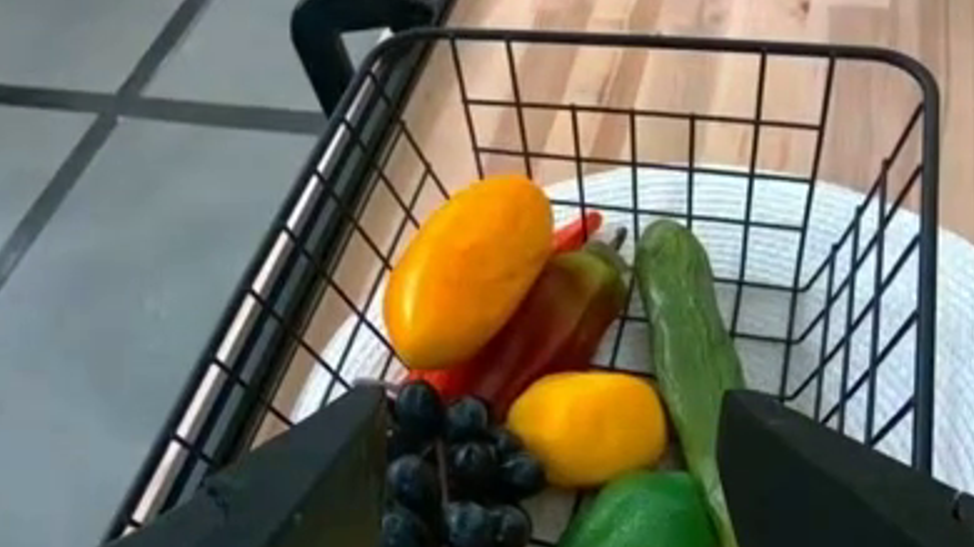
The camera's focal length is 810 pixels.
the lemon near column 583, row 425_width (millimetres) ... 58
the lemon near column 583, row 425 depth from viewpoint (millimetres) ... 313
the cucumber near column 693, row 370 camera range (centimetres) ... 33.0
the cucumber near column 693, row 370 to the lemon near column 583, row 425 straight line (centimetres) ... 5.3
